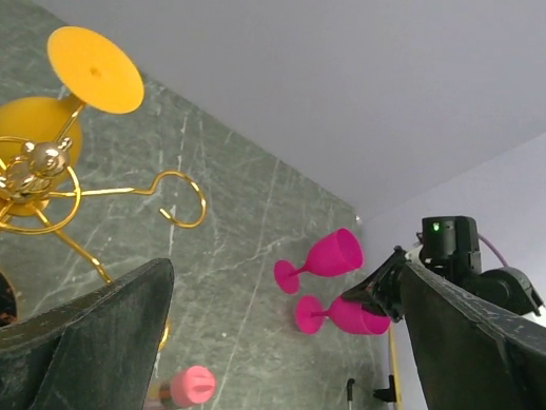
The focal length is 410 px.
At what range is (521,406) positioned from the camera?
2.83 inches

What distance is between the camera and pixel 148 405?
49.6 cm

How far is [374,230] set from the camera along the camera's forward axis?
3.980ft

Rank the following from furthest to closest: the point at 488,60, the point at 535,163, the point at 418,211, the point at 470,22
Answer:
the point at 418,211 > the point at 535,163 > the point at 488,60 > the point at 470,22

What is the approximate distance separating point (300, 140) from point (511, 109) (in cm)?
48.0

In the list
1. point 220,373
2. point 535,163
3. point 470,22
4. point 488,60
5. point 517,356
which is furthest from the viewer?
point 535,163

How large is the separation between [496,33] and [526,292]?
523mm

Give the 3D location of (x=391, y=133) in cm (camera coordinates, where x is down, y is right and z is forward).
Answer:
(-16.9, 28.0, 96.9)

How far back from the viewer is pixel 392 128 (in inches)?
37.62

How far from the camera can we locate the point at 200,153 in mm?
843

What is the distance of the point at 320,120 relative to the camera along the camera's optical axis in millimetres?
940

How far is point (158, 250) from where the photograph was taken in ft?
2.18

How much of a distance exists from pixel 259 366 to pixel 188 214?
29.3 cm

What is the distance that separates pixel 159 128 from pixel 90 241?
0.940 feet

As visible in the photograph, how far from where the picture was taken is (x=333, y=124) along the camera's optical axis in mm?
952

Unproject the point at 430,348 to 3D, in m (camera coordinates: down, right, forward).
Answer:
(0.041, 0.046, 0.116)

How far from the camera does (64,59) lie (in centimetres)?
30.3

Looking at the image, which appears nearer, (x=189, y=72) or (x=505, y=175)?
(x=189, y=72)

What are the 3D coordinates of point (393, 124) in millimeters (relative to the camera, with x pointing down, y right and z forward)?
(-185, 280, 949)

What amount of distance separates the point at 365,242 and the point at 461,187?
307 mm

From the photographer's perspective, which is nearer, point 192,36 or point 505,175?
point 192,36

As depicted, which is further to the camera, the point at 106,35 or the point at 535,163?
the point at 535,163

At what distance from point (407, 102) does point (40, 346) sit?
91.9 cm
